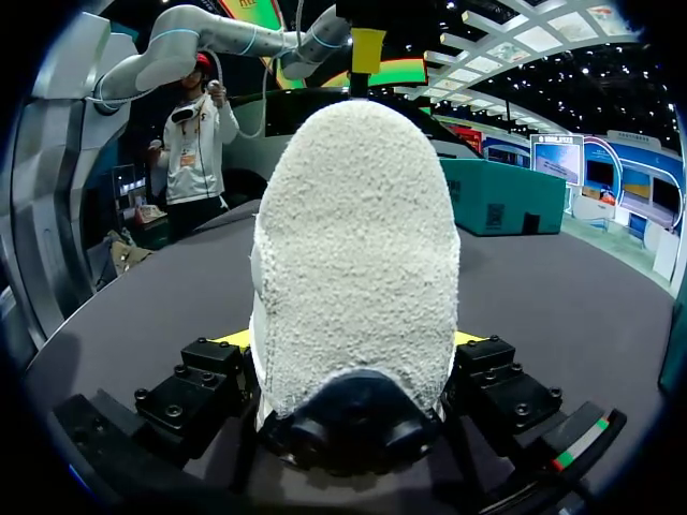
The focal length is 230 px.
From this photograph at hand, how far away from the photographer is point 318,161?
6.3 cm

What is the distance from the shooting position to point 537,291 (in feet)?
0.599

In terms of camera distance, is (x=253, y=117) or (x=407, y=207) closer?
(x=407, y=207)

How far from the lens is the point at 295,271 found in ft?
0.205

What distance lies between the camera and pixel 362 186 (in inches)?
2.49

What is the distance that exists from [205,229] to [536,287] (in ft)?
2.139

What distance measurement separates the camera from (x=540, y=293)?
0.583ft

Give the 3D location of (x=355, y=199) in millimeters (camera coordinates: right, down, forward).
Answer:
(2, -13, 63)

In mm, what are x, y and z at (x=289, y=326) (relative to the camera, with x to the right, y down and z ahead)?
(-17, 23, 62)

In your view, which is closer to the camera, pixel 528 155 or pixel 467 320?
pixel 467 320

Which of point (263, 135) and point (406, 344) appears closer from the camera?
point (406, 344)

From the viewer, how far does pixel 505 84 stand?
134.46 inches

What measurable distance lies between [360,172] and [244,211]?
2.314 feet

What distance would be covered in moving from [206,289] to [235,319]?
7.9 cm

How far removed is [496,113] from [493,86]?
97.9 cm

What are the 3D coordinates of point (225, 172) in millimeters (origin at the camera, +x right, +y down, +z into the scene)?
(-1458, -890, 2338)

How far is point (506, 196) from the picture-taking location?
1.131 ft

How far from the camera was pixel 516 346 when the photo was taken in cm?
12.2

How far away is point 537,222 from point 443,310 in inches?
19.40

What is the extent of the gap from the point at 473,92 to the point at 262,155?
5715 millimetres

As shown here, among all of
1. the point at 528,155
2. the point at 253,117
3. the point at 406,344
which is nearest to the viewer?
the point at 406,344

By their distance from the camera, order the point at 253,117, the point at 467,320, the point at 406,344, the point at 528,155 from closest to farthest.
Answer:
the point at 406,344 < the point at 467,320 < the point at 253,117 < the point at 528,155

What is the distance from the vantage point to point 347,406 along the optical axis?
50mm
